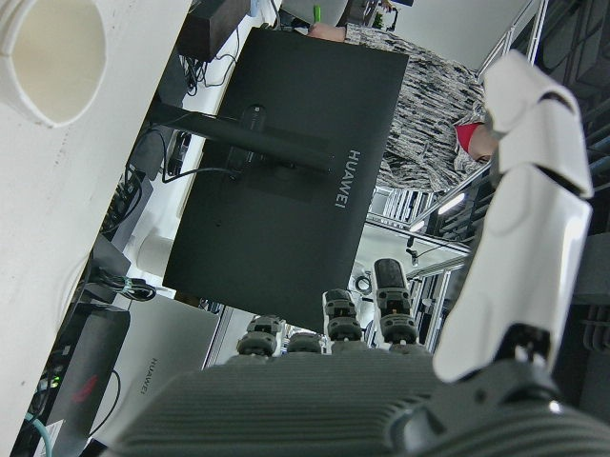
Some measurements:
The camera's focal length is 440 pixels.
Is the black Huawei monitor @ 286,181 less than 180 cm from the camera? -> Yes
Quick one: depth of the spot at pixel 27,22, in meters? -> Approximately 0.284 m
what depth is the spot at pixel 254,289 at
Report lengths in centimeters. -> Approximately 73.6 cm
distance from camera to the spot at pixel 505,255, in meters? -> Approximately 0.096 m
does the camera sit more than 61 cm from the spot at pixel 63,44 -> No
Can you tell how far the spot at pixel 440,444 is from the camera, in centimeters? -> Approximately 8.6 cm
